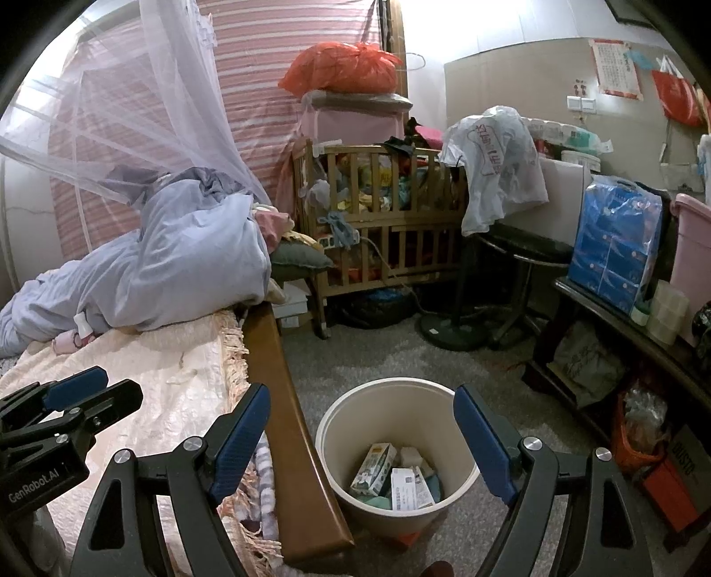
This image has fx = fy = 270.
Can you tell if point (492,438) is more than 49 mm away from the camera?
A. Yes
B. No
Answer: A
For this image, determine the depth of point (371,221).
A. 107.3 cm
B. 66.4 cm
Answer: A
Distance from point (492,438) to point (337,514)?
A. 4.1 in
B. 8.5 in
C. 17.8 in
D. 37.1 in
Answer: B
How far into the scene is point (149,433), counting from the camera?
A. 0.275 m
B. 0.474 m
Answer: A
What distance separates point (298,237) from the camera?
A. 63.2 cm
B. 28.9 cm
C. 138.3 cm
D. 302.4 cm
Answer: A
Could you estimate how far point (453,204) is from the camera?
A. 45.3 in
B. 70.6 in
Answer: A
